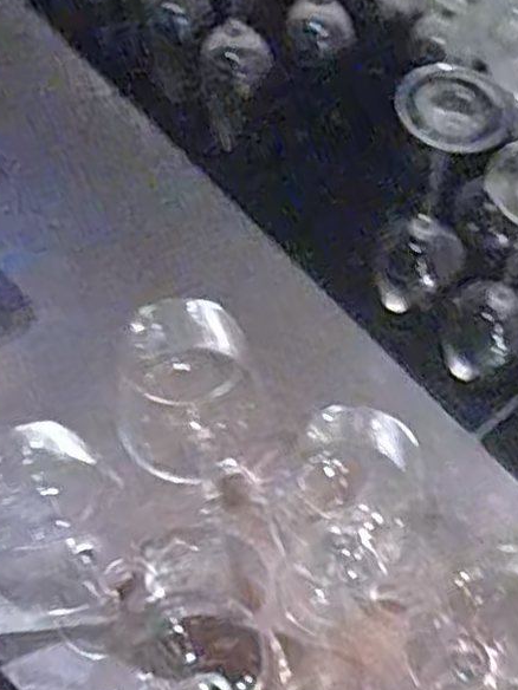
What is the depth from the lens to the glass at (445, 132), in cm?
61.6
